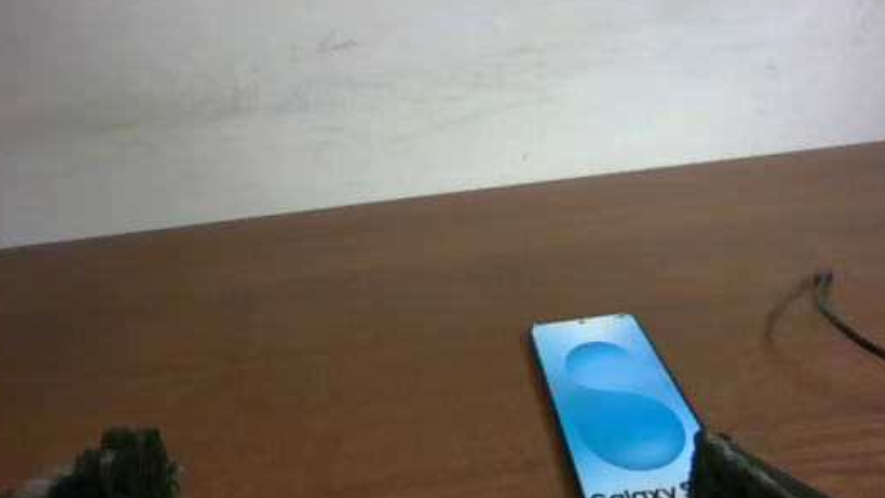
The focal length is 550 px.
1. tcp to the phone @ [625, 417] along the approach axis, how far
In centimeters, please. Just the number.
17.5
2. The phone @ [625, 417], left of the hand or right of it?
right
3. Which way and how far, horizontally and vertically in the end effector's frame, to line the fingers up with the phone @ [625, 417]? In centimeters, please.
right: 10.7, then down: 14.2
